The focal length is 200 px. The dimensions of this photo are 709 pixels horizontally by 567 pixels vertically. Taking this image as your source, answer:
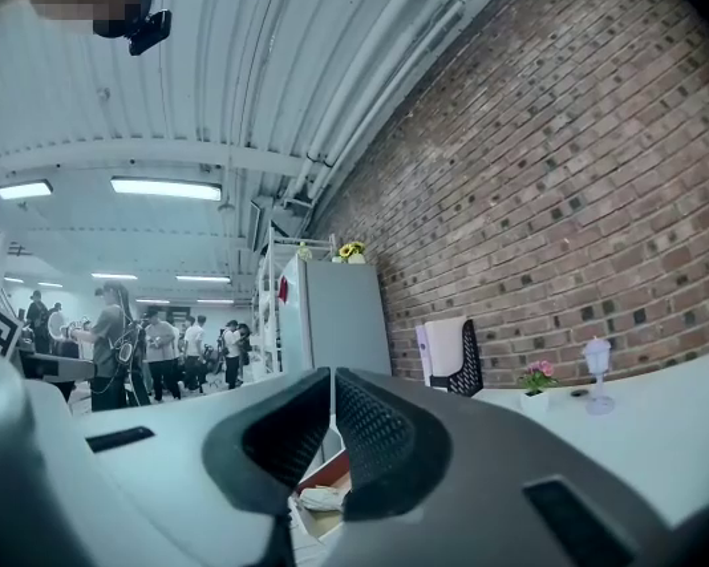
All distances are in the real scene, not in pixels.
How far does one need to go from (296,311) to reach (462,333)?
809mm

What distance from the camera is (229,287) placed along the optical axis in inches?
181.37

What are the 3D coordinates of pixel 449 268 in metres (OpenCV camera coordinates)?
(0.476, -0.069, 0.973)

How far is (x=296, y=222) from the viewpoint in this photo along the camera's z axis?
2.628m

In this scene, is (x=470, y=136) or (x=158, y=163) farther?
(x=158, y=163)

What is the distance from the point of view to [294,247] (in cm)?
173.7

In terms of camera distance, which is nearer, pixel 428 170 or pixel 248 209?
pixel 428 170

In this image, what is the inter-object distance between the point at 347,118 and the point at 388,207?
0.854 m

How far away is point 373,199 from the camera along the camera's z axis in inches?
59.32

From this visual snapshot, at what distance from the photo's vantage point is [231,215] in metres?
2.724

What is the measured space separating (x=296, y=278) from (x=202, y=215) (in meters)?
2.772

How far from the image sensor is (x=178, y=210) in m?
2.290

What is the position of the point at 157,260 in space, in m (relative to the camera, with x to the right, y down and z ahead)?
(-4.735, -0.488, 3.516)

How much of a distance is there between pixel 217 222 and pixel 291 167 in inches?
74.13

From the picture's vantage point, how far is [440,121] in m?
0.927

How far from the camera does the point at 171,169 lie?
1582 mm

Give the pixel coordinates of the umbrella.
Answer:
(320, 498)

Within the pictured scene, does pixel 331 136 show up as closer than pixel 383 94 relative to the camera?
No
